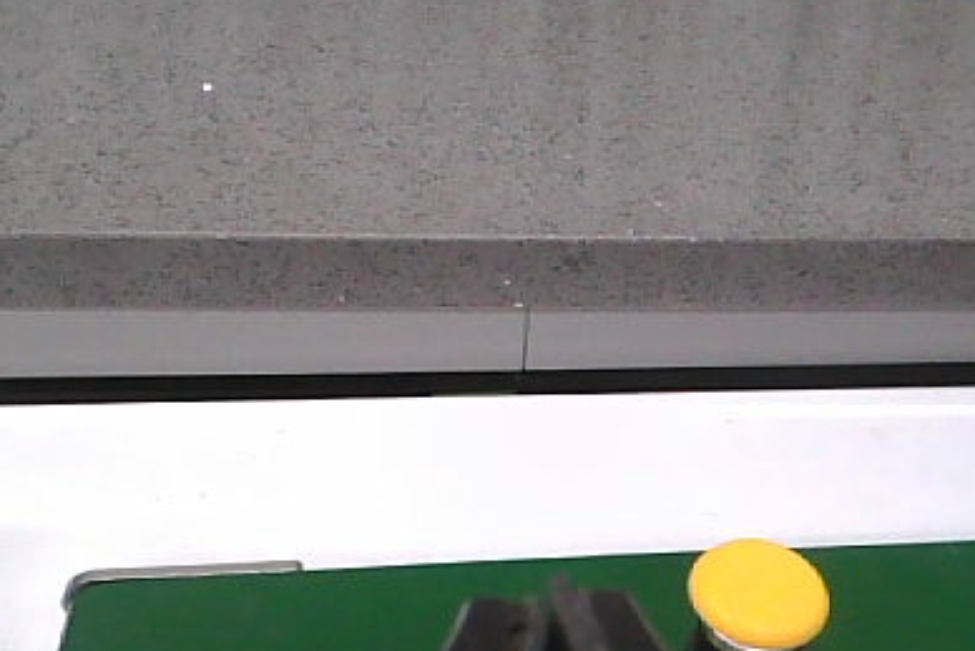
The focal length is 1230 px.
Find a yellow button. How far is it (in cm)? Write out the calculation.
Pixel: (757, 591)
Opposite edges: (689, 594), (827, 594)
Span in pixels = 827 − 689 = 138 px
Real span ≈ 3.9 cm
Depth = focal length × real span / span in pixels = 1230 × 3.9 / 138 = 34.8 cm
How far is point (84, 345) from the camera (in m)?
0.59
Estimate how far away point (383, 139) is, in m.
0.63
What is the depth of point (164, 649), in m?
0.40
